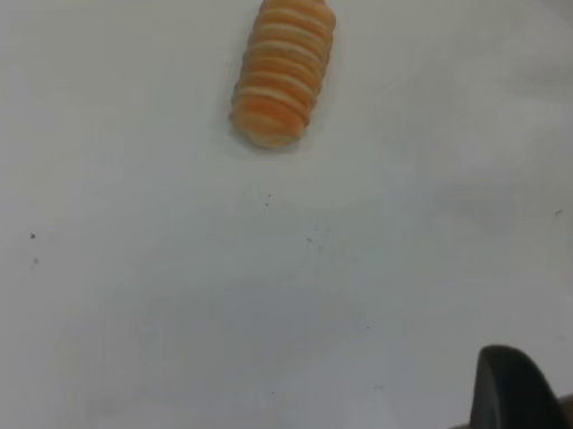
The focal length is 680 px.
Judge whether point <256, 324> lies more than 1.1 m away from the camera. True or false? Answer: False.
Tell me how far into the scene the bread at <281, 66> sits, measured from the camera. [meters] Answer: ~0.504 m.
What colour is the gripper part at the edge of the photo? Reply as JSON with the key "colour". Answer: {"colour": "black"}
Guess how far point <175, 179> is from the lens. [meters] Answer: ~0.504 m.
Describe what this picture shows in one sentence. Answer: A ridged, bread-like orange-brown item lies near the top of a pale, speckled surface, with part of a dark gripper showing in the bottom right corner.
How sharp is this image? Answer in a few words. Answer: Slightly soft and grainy
